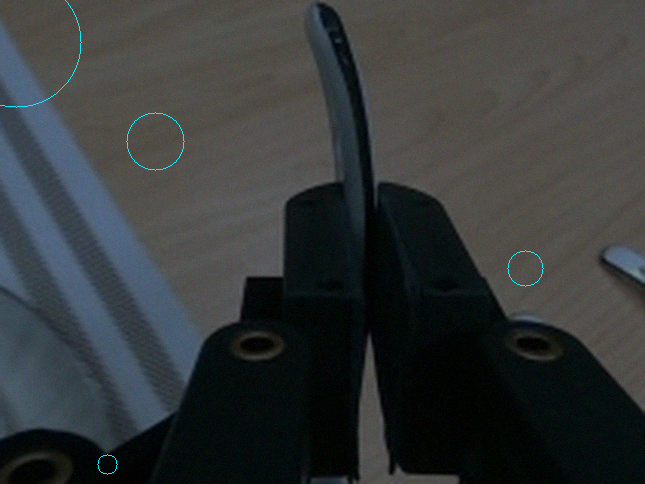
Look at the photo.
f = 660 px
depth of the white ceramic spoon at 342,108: 10.7 centimeters
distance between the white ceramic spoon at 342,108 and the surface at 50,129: 23.2 centimeters
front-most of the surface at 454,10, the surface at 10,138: the surface at 10,138
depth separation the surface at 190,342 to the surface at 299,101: 8.4 centimeters
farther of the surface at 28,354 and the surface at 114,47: the surface at 114,47
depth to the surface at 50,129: 29.7 centimeters
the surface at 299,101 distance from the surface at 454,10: 14.2 centimeters
